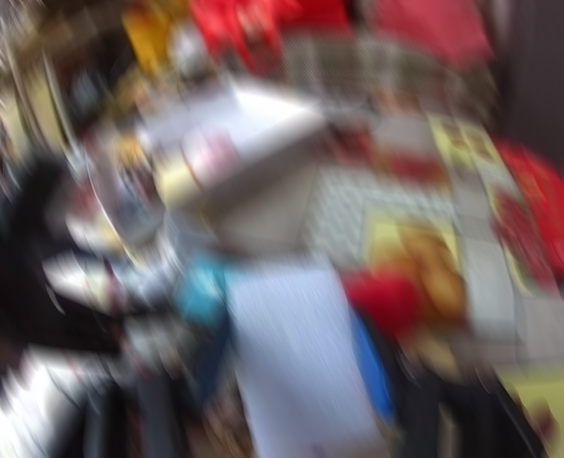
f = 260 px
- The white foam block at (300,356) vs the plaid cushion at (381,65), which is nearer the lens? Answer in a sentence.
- Of the white foam block at (300,356) and the plaid cushion at (381,65), the lower depth value goes to the white foam block.
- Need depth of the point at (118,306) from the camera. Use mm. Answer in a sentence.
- The depth of the point at (118,306) is 147 mm.
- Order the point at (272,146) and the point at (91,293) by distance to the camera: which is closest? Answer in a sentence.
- Checking the point at (272,146) against the point at (91,293), the one with less depth is the point at (91,293).
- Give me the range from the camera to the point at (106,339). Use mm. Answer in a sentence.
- The picture puts the point at (106,339) at a depth of 116 mm.
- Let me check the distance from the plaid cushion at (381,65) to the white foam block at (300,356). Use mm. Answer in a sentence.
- The estimated distance from the white foam block at (300,356) to the plaid cushion at (381,65) is 623 mm.
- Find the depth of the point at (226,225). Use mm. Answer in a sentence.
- From where the picture was taken, the point at (226,225) is about 268 mm away.
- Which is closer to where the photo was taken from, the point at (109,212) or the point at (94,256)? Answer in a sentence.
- When the point at (109,212) and the point at (94,256) are compared by distance to the camera, the closer is the point at (94,256).
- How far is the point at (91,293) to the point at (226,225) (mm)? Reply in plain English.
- Straight-line distance, the point at (91,293) to the point at (226,225): 167 mm.
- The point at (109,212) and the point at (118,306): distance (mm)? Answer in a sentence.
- The vector from the point at (109,212) to the point at (118,306) has a length of 167 mm.
